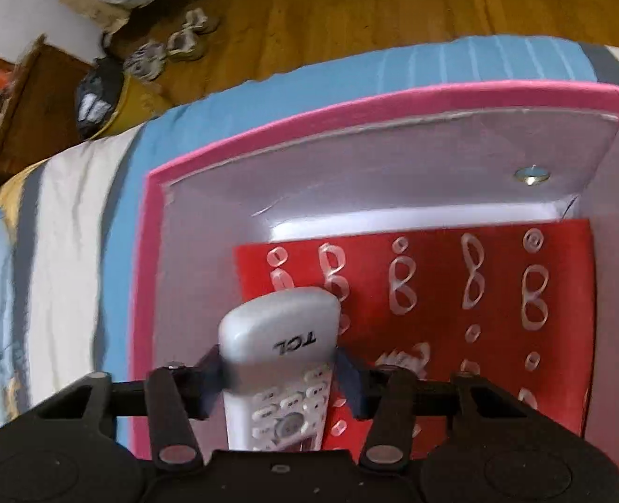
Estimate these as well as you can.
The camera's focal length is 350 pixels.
Quick one: depth of the point at (x=169, y=423)?

It's about 6.2 cm away.

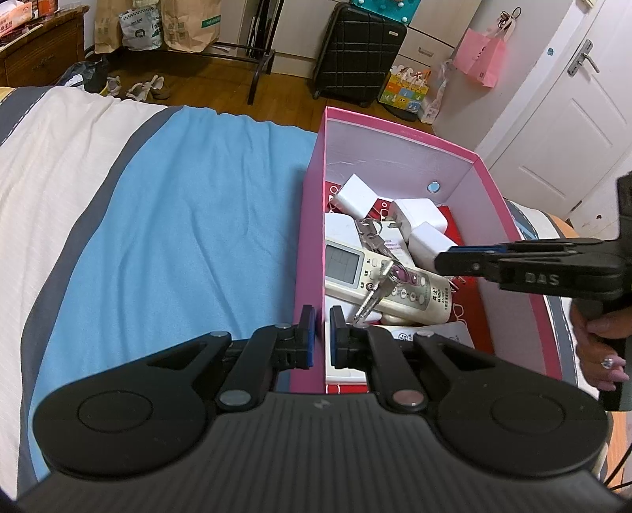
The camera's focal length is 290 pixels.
Quick one: depth of the point at (x=481, y=293)?

It's about 29.2 cm away.

